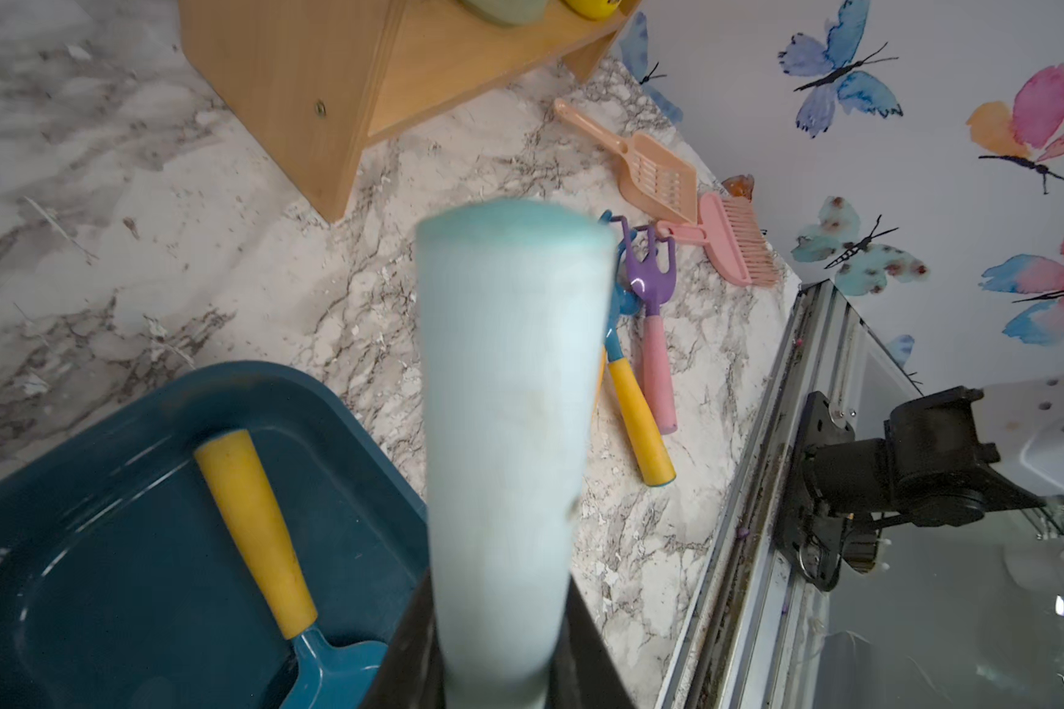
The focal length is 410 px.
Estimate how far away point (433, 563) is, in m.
0.06
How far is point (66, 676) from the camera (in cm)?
17.6
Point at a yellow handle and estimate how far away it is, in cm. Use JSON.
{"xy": [229, 462], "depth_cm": 20.7}
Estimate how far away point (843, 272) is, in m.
0.58
